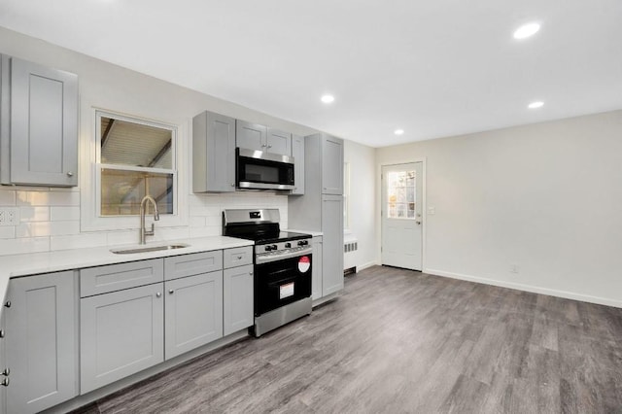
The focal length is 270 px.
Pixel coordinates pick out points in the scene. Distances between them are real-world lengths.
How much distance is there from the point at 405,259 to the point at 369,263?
71 centimetres

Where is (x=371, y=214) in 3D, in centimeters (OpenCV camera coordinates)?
(127, 15, 568)

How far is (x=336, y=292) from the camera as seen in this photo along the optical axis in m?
3.89

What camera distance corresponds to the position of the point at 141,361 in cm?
197

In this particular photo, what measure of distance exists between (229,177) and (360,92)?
5.58ft

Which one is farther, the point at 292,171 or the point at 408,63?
the point at 292,171

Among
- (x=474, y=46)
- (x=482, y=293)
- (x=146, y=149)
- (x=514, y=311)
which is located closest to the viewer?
(x=474, y=46)

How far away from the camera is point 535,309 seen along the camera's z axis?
3418 millimetres

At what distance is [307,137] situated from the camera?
3727 millimetres

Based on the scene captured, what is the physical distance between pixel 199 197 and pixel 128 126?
917mm

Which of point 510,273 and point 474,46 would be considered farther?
point 510,273

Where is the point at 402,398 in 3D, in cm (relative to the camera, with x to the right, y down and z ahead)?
(63, 133, 187)

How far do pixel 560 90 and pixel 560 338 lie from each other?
257 cm

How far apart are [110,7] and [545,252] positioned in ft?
18.2

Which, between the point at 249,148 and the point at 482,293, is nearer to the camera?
the point at 249,148

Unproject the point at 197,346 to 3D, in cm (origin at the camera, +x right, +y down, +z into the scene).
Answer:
(-96, 118, 229)

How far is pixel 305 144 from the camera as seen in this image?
374cm

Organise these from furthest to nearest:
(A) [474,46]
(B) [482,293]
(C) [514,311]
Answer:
(B) [482,293]
(C) [514,311]
(A) [474,46]

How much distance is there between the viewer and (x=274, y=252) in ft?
9.46

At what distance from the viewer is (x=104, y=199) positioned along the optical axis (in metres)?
2.34

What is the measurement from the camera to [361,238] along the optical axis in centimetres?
536

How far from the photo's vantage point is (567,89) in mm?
2865

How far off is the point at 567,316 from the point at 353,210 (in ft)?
10.5
